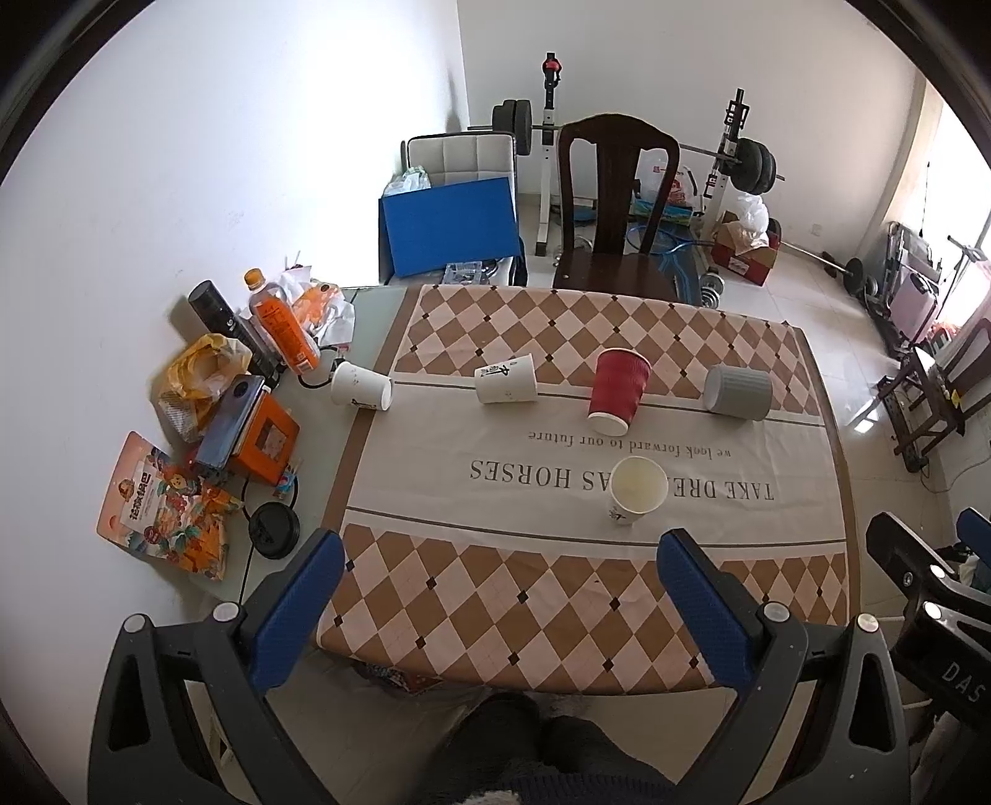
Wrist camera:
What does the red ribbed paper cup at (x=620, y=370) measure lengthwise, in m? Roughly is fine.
0.13 m
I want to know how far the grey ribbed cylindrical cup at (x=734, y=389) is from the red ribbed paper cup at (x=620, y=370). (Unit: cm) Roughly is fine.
19 cm
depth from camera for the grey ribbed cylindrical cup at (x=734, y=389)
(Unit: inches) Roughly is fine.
20 in
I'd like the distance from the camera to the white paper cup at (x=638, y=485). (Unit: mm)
458 mm
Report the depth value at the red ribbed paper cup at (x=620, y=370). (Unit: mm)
537 mm
